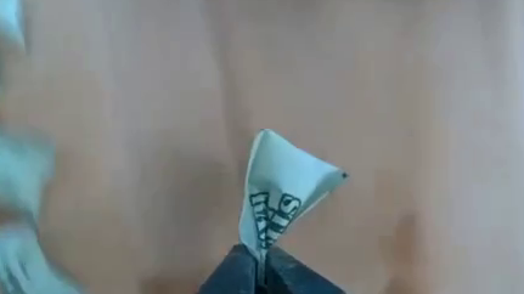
<question>Give the horizontal offset in the image from the fingertips to the pale green-white paper packet at (293, 179). Answer in mm. No need to be exact. Answer in JSON. Count left as positive.</question>
<answer>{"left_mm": -9}</answer>
<question>Tell me the along-axis distance from the gripper's tips to the pale green-white paper packet at (293, 179). Answer in mm. No need to be exact. Answer in JSON.</question>
<answer>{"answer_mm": 10}</answer>
